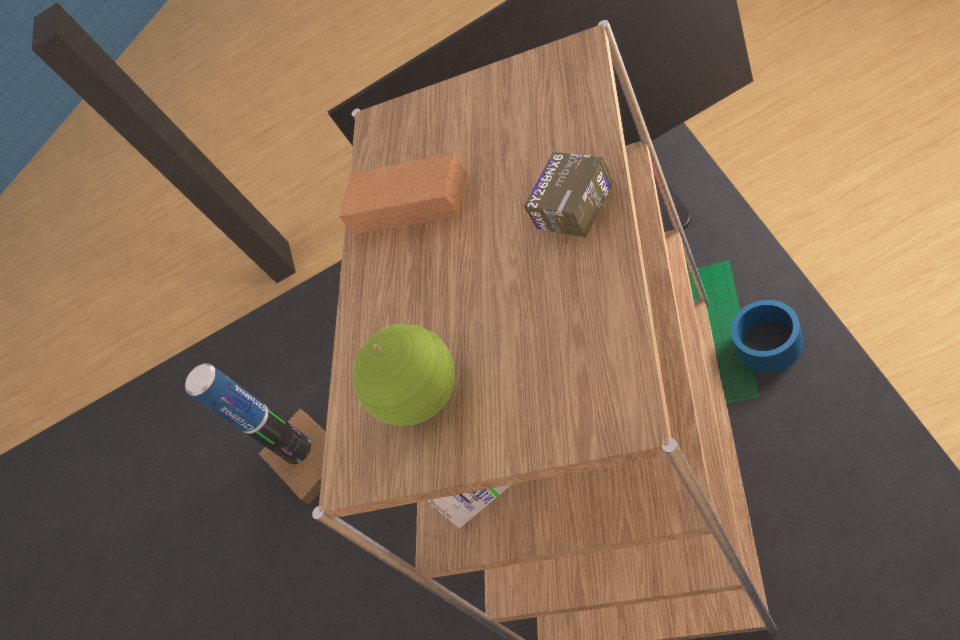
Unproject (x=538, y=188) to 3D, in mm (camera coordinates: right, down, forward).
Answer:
(52, -116, 760)

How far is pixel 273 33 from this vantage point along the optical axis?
3545 mm

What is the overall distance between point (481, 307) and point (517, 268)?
4.8 cm

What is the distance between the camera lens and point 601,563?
970 millimetres

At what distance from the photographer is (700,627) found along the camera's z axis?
1064 millimetres

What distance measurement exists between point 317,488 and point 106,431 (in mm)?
570

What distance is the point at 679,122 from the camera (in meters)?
1.348

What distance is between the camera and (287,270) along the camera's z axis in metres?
2.681

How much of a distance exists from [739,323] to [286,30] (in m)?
2.825

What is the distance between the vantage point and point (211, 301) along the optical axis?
9.173 feet

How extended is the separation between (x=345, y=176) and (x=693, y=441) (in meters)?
2.228

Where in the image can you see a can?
(225,397)

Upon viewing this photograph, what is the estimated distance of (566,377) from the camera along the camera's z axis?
2.258 ft

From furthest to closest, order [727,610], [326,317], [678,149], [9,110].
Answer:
1. [9,110]
2. [326,317]
3. [678,149]
4. [727,610]

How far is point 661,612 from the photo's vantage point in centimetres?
109.2

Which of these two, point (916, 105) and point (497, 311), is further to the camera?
point (916, 105)

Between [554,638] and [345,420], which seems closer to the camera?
[345,420]

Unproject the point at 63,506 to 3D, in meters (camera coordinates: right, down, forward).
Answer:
(-0.804, 0.360, 1.658)
